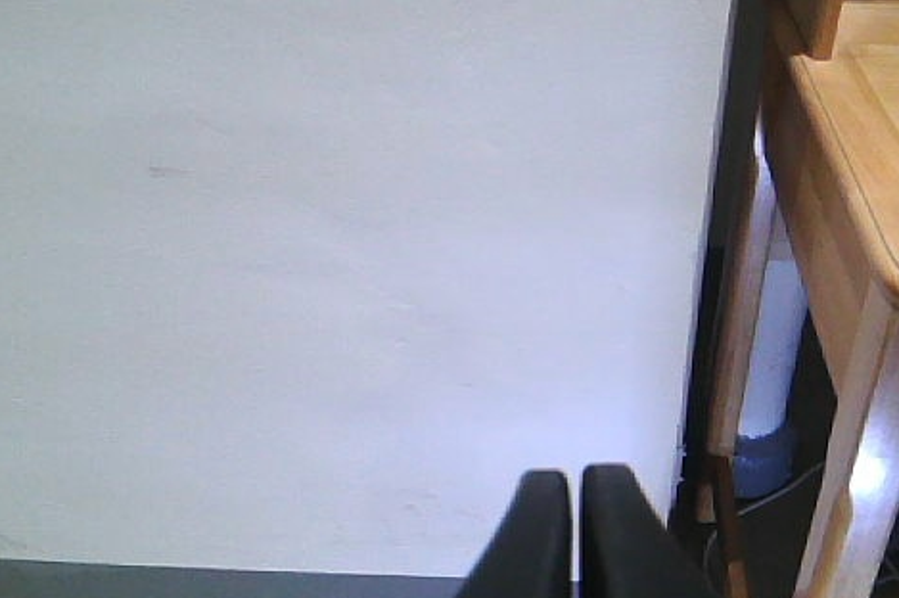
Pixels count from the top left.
How far forward, along the gripper's axis, is the desk leg at (898, 355) from the tips of the jaws (cm)?
37.7
How far should the hand move laterally to line up with the desk leg at (898, 355) (cm)?
18.6 right
